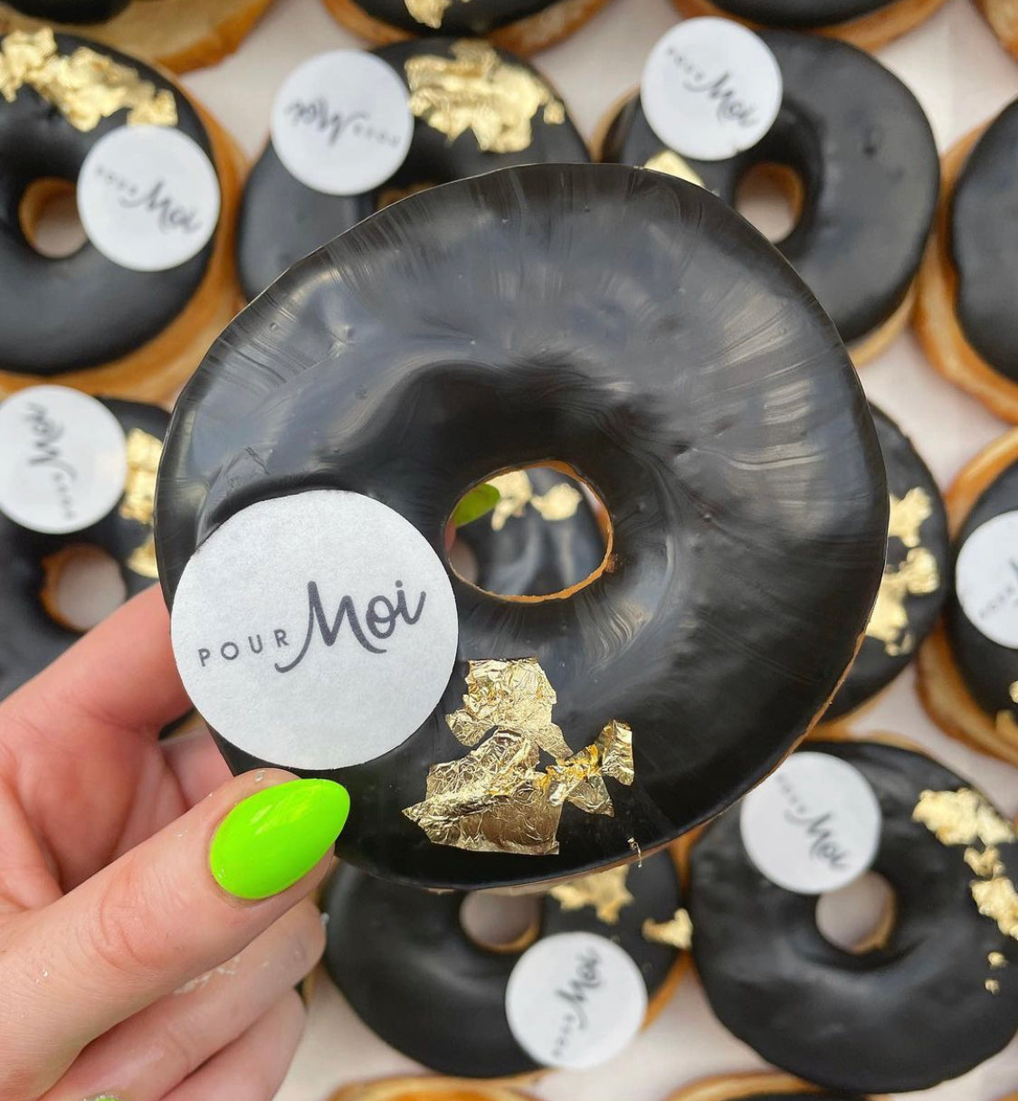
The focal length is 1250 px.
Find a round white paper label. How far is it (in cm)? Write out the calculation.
Pixel: (317, 629)
Edges: (173, 640), (457, 620)
Apparent size = √((457 − 173)² + (640 − 620)²) = 285 px
True size ≈ 3.7 cm
Depth = focal length × true size ÷ apparent size = 1250 × 3.7 ÷ 285 = 16.2 cm
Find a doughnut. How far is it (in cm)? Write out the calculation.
Pixel: (603, 406)
Edges: (415, 197), (691, 825)
Apparent size = √((691 − 415)² + (825 − 197)²) = 686 px
True size ≈ 9.0 cm
Depth = focal length × true size ÷ apparent size = 1250 × 9.0 ÷ 686 = 16.4 cm
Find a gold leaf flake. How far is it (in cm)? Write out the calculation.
Pixel: (490, 801)
Edges: (408, 807), (561, 807)
Apparent size = 561 − 408 = 153 px
True size ≈ 2.0 cm
Depth = focal length × true size ÷ apparent size = 1250 × 2.0 ÷ 153 = 16.3 cm
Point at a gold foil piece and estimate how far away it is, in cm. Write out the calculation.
Pixel: (479, 94)
Edges: (410, 59), (560, 123)
Apparent size = √((560 − 410)² + (123 − 59)²) = 163 px
True size ≈ 3.6 cm
Depth = focal length × true size ÷ apparent size = 1250 × 3.6 ÷ 163 = 27.6 cm
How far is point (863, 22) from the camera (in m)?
0.30
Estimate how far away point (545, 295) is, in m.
0.16
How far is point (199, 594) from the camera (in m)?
0.16
